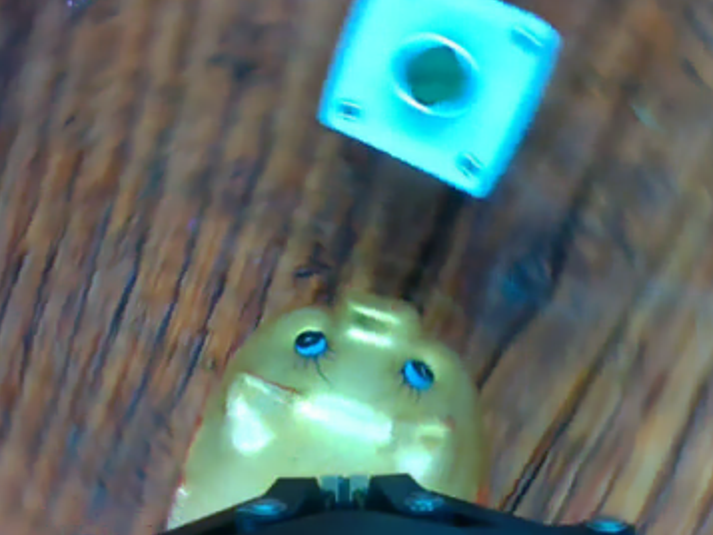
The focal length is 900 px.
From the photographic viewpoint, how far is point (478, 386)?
1.462 ft

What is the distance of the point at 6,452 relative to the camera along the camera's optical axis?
491mm

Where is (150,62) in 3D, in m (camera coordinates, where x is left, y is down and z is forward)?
(0.107, -0.106, 0.468)

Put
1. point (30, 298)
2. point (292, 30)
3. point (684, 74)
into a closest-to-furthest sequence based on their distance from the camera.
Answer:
point (684, 74), point (292, 30), point (30, 298)

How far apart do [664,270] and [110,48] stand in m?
0.30

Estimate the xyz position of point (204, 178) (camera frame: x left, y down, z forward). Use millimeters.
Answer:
(79, -46, 466)

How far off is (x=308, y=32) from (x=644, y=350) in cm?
22.6

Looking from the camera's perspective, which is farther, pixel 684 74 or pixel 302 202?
pixel 302 202

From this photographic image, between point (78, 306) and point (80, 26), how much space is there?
14.7cm

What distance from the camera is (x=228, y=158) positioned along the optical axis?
46.4cm

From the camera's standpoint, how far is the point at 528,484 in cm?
44.3

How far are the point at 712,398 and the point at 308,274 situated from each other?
20.3 centimetres

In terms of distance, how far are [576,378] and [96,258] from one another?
0.25 meters

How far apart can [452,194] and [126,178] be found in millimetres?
171

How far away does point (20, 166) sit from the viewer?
19.04 inches

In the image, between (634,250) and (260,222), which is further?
(260,222)

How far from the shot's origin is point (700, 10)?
42.1 centimetres

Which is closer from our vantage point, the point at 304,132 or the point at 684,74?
the point at 684,74

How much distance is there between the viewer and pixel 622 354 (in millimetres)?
433

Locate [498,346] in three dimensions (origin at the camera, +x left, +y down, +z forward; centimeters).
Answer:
(-7.0, 3.9, 44.4)

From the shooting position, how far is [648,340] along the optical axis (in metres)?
0.43

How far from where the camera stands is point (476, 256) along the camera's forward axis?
44.4cm

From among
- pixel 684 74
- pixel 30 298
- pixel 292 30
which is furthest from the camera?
pixel 30 298
